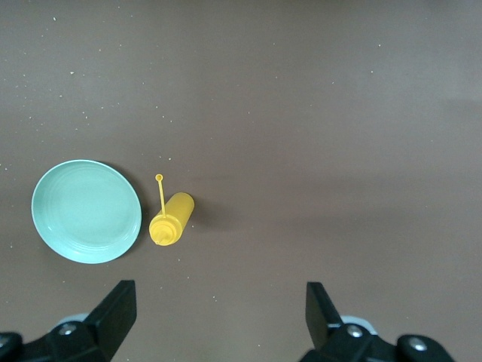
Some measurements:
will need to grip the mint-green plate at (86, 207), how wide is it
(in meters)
0.197 m
